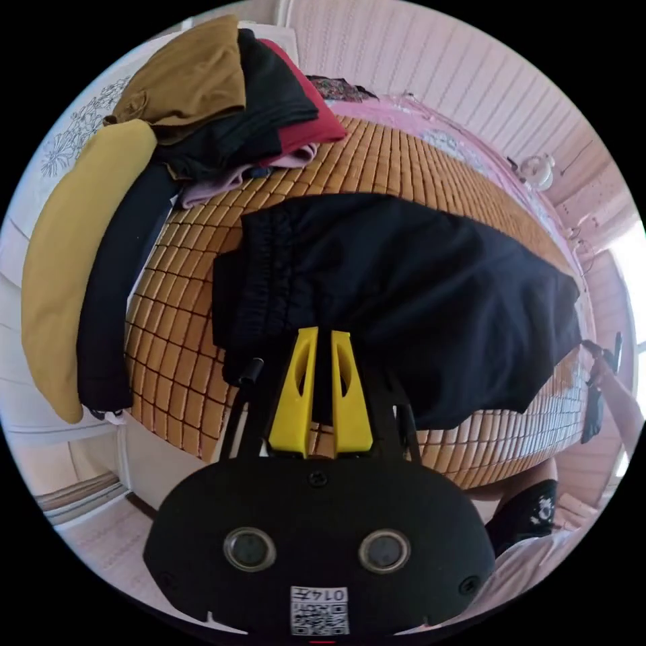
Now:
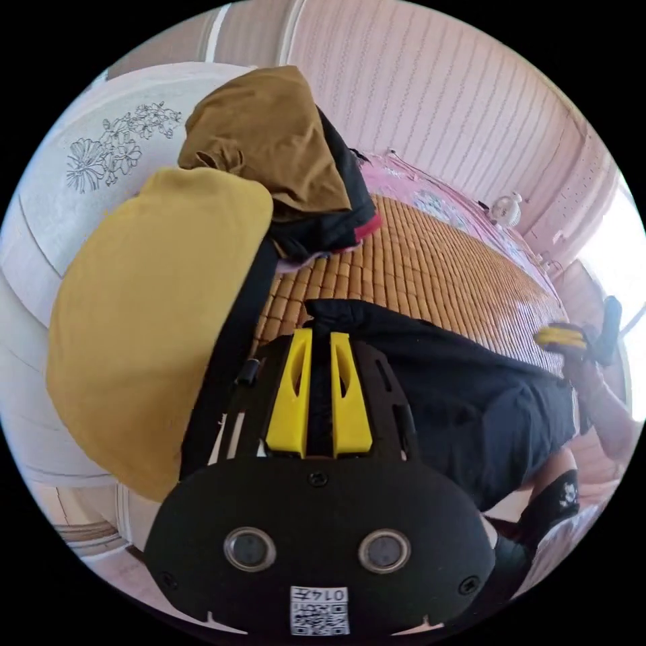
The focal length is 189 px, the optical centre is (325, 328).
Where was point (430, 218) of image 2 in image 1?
[436, 150]
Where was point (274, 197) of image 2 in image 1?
[158, 124]
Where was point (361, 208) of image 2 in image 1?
[274, 105]
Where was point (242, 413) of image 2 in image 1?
on the gripper
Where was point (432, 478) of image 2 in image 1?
on the gripper
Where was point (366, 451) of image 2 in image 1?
on the gripper
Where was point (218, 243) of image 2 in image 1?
[89, 186]
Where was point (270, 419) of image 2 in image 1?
on the gripper
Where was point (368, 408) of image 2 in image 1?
on the gripper
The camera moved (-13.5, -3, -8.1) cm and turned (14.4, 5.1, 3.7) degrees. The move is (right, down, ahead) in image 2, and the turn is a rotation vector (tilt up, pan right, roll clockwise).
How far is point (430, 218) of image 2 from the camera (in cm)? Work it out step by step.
Same point in image 1: (436, 150)
Lens distortion: too large to triangulate
Depth ≈ 58.9 cm
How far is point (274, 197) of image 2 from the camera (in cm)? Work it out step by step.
Same point in image 1: (158, 124)
Lens distortion: too large to triangulate
Depth ≈ 18.0 cm
